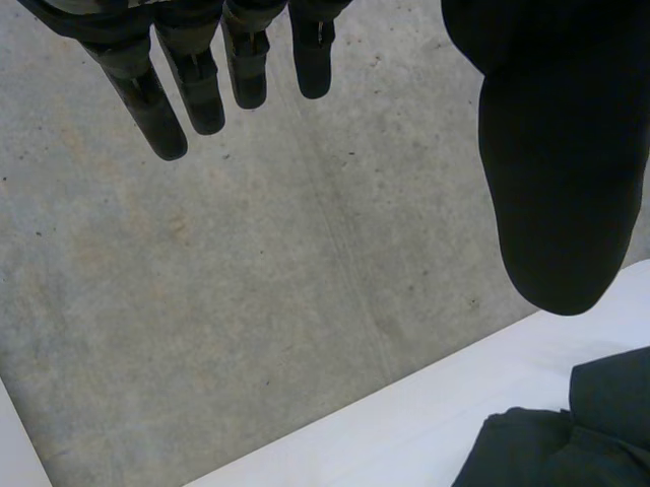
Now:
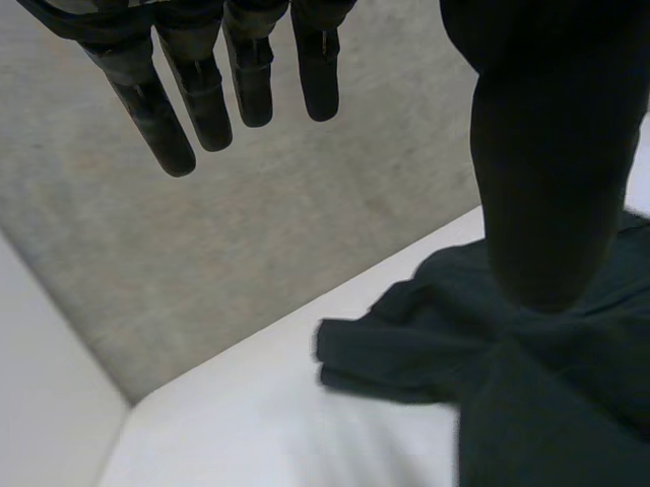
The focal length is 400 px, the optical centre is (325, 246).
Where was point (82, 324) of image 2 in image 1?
[45, 433]
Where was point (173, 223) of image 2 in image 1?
[169, 327]
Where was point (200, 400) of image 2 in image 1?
out of view
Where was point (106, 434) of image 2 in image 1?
out of view
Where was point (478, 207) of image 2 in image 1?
[491, 336]
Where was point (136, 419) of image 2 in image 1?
out of view
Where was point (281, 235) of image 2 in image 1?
[283, 350]
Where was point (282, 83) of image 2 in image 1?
[304, 195]
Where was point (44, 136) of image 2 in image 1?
[48, 224]
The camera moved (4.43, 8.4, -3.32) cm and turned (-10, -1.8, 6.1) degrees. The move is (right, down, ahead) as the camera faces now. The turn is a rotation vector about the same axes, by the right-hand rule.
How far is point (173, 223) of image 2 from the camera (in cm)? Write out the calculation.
Same point in image 1: (169, 327)
Lens distortion: small
Corrected for the turn = (169, 327) rotated by (10, 1.8, -6.1) degrees = (192, 271)
Disparity in y = 271 - 223 = 48 px
Pixels from centre = 271 - 246 = 25 px
Depth = (focal length * move down - pixels from centre * move ahead) / disparity = (400 * 8.4 - 25 * (-3.32)) / 48 = (3360 - (-83)) / 48 = 3443 / 48 = 71.7 cm
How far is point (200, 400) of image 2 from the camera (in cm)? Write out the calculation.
Same point in image 1: out of view, so can't triangulate
Depth ≈ 62.8 cm
